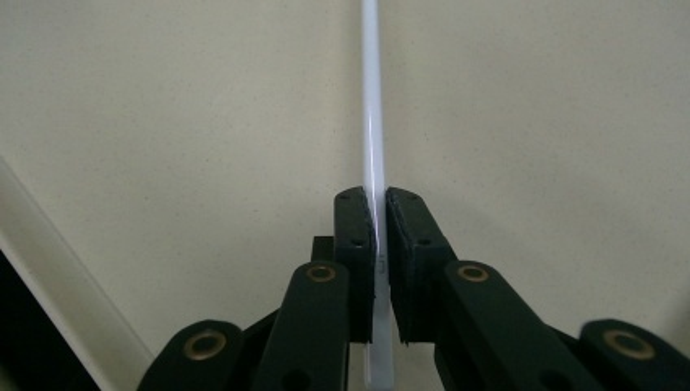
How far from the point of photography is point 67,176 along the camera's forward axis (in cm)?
13.2

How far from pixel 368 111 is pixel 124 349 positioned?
113 millimetres

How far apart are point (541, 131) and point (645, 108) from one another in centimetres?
4.2

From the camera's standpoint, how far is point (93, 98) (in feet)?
0.461

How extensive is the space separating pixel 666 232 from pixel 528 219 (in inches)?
1.86

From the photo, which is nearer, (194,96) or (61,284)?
(61,284)

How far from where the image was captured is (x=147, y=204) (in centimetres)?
12.9

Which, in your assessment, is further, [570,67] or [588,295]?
[570,67]

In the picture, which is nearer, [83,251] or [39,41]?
[83,251]

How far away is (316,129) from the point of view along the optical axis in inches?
5.33

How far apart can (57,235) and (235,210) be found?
0.064 meters

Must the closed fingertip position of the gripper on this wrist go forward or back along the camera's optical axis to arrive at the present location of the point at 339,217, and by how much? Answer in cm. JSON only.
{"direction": "back", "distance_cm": 2.5}

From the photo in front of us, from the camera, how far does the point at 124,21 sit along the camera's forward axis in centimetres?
15.0

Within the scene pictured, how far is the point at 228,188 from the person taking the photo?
0.426 feet

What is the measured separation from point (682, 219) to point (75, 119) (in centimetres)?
22.8

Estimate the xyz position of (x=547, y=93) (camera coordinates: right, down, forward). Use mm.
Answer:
(79, -40, 137)

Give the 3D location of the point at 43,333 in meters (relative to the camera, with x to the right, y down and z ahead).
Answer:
(-0.098, 0.045, 0.114)

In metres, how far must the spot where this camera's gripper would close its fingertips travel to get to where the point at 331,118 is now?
0.046

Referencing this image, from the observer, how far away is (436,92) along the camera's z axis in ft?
0.454

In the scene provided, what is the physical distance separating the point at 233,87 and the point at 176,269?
0.239 feet

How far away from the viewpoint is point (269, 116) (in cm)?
13.7

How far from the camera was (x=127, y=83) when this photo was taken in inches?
5.60

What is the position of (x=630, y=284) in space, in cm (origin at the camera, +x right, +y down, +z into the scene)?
(9.6, 3.0, 11.8)

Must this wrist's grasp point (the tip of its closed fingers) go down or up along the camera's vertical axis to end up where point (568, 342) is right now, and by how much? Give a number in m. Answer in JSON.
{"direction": "down", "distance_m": 0.019}

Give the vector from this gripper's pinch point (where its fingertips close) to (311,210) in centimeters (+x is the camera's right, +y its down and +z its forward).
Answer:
(-2.1, -0.1, 1.5)
